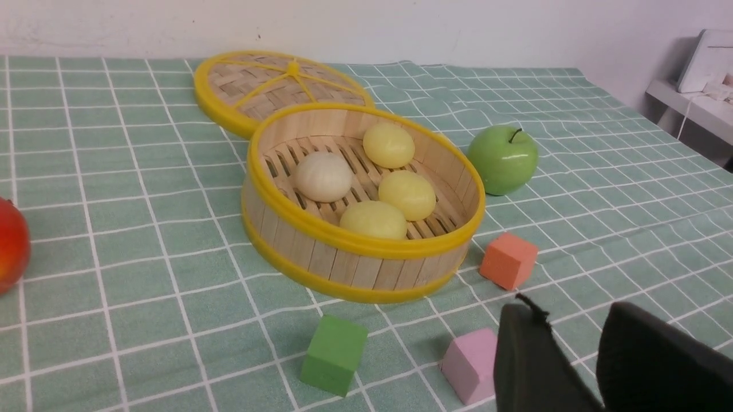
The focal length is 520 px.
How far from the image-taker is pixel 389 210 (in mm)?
424

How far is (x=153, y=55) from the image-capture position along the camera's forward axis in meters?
0.654

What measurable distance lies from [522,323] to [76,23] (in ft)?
2.144

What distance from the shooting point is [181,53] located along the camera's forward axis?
0.670m

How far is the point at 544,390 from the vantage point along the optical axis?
0.274 ft

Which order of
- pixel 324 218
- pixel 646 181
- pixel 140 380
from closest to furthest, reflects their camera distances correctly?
pixel 140 380, pixel 324 218, pixel 646 181

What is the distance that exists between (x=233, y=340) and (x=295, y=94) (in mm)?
356

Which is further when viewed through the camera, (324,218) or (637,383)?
(324,218)

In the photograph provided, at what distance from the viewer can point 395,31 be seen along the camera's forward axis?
2.657ft

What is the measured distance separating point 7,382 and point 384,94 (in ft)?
1.890

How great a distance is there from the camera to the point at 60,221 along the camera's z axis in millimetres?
404

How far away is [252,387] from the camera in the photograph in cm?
34.0

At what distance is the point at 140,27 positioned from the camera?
626 millimetres

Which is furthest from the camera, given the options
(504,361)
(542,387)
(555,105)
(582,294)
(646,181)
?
(555,105)

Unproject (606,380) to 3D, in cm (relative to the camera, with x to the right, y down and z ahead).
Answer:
(5.0, 3.5, 10.9)

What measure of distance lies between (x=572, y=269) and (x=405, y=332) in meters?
0.227

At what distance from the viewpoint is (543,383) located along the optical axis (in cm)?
8.5

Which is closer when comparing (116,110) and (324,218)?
(324,218)

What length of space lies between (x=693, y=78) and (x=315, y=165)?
1.118 meters

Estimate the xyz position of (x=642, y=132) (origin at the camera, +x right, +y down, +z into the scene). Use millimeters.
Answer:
(483, -141, 917)

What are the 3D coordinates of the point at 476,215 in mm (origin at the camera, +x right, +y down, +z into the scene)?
(95, 3, 455)

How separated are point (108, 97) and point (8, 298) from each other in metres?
0.282

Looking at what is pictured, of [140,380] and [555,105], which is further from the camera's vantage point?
[555,105]
